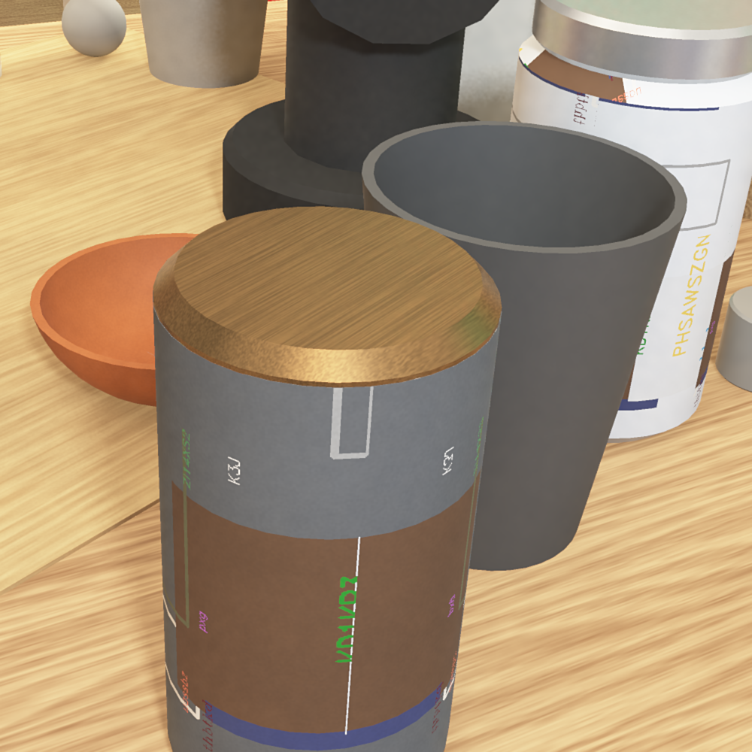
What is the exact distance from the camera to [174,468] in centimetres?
24.7

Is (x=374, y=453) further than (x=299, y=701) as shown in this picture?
No

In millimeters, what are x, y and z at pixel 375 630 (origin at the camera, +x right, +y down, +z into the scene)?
(0, 49, 252)

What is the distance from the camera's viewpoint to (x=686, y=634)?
13.58 inches

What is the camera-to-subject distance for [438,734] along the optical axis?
0.29 meters

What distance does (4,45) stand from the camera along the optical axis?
0.71m

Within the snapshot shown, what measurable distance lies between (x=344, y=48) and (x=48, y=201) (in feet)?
0.49

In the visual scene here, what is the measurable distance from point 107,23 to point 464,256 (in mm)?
485

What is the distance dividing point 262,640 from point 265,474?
4.0cm

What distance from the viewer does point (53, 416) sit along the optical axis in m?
0.41

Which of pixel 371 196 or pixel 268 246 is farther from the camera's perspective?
pixel 371 196

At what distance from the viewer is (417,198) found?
0.36 meters

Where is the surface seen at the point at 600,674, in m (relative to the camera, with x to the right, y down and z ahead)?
(0.057, 0.076, 0.330)

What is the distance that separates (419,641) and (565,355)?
0.09 m

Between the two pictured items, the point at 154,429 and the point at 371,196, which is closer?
the point at 371,196

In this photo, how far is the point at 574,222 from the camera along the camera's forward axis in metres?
0.37

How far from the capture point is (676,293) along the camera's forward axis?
387mm
